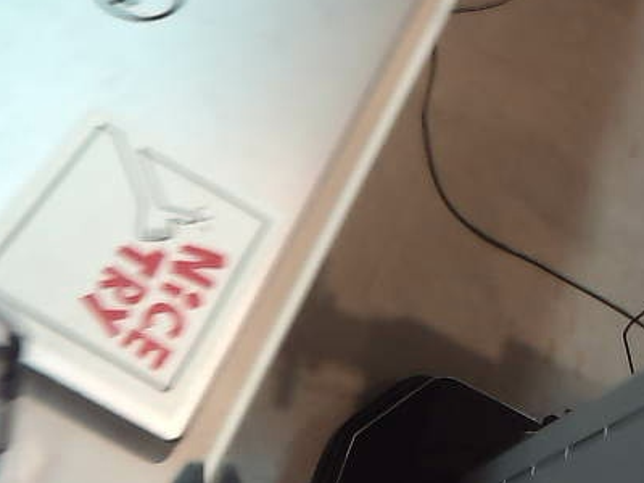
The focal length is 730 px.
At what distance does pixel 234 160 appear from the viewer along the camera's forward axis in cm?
29.2

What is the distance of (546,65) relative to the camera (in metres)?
1.46

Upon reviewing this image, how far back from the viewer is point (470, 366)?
1146 mm

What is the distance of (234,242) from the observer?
0.28 m

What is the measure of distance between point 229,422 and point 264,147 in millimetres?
109

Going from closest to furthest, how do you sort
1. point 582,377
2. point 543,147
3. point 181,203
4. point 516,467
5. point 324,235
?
point 181,203 → point 324,235 → point 516,467 → point 582,377 → point 543,147

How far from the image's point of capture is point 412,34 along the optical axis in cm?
36.8

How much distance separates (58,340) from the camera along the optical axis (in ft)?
0.80

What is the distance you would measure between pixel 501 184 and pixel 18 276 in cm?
114.6

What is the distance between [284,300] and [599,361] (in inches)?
41.13

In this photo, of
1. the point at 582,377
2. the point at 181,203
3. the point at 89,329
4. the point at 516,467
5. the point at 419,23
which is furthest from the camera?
the point at 582,377

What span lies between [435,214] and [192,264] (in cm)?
100.4

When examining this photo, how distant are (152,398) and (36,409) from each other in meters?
0.04

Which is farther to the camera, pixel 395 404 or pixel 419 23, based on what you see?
pixel 395 404

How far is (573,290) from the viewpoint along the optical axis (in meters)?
1.26

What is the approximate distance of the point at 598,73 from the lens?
1496 millimetres

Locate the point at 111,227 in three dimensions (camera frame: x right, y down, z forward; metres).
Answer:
(-0.078, -0.005, 0.266)

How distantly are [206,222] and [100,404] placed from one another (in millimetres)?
76

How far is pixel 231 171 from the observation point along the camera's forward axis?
290mm

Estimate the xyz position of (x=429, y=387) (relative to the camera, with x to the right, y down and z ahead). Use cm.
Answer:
(14.6, 19.9, 102.9)

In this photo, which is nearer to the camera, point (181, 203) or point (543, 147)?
point (181, 203)

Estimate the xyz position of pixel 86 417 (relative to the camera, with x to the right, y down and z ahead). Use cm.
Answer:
(-8.3, 6.2, 25.7)
